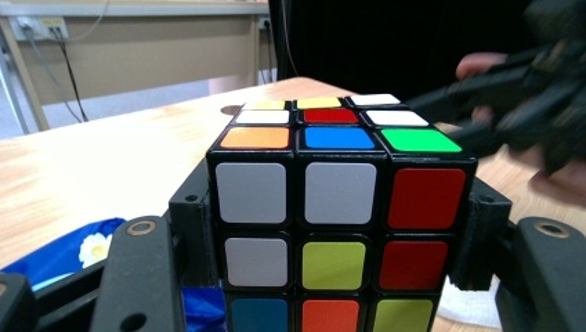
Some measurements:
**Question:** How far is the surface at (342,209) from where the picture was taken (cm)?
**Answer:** That's 7.2 cm.

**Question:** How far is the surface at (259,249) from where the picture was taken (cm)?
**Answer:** That's 7.6 cm.

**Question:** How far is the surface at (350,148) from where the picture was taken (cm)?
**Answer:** That's 7.0 cm.

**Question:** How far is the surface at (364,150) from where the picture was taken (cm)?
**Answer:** That's 6.9 cm.

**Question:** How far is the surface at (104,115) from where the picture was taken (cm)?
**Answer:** That's 142.8 cm.

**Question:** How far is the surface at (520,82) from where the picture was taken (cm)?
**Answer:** That's 19.1 cm.

